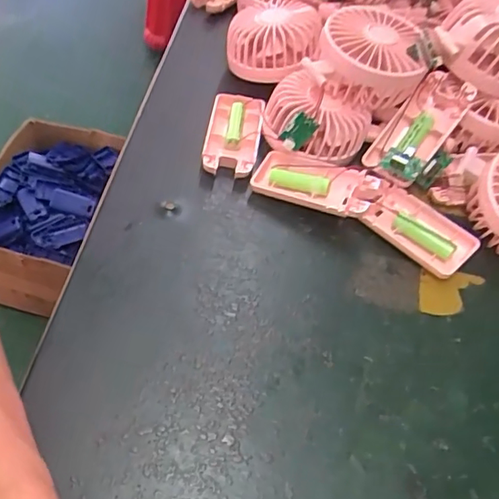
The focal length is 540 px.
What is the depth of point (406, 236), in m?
0.41
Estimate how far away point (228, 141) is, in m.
0.47
